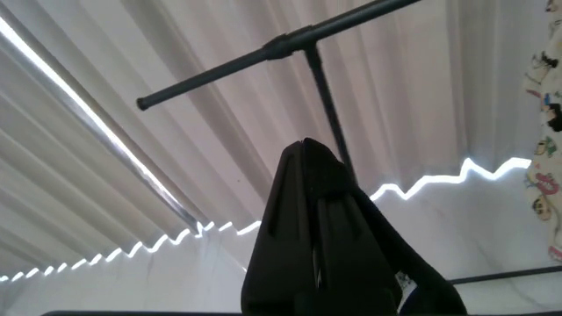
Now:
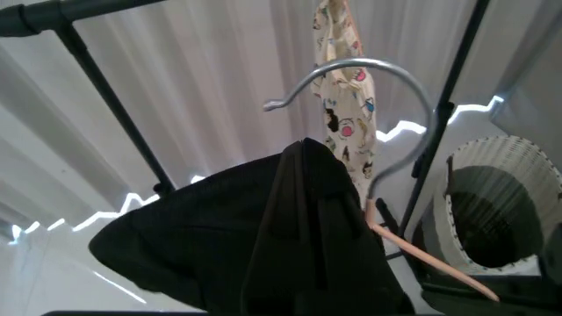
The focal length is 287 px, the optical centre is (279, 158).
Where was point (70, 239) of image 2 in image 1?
[235, 241]
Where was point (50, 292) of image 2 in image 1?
[221, 284]
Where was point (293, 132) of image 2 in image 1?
[455, 142]
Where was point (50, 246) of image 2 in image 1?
[219, 245]
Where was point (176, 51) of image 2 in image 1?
[342, 67]
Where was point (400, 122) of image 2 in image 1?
out of view
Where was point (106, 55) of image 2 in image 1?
[284, 78]
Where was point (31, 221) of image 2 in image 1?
[208, 221]
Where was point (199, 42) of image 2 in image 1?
[366, 56]
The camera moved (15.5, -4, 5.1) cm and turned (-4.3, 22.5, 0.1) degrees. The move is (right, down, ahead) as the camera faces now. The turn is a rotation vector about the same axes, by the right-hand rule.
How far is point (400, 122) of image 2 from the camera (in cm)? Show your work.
Match in image 1: out of view, so can't triangulate
Depth ≈ 141.1 cm
